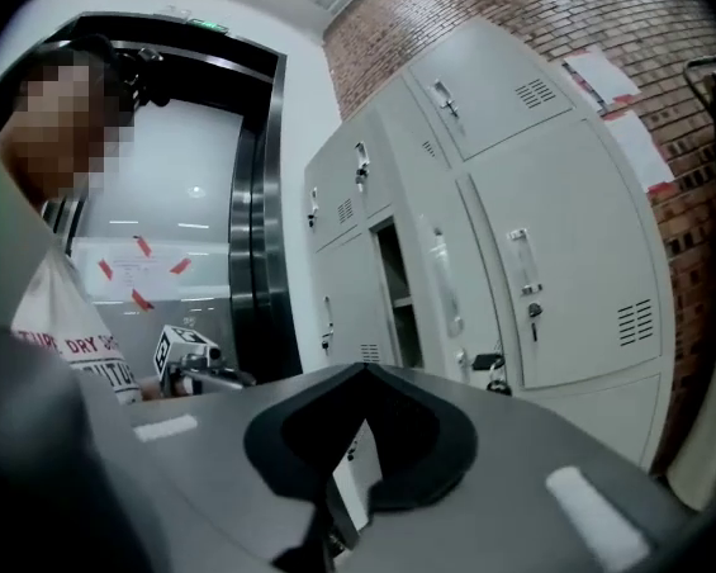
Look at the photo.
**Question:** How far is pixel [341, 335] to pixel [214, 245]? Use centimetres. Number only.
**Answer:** 66.4

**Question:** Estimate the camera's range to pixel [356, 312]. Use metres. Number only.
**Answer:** 0.574

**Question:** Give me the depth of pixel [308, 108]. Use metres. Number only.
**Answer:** 1.051

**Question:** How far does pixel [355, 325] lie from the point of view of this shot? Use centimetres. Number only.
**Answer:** 58.1

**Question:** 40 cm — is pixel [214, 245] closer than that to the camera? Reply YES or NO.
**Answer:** NO

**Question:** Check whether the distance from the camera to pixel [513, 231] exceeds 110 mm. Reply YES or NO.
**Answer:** YES

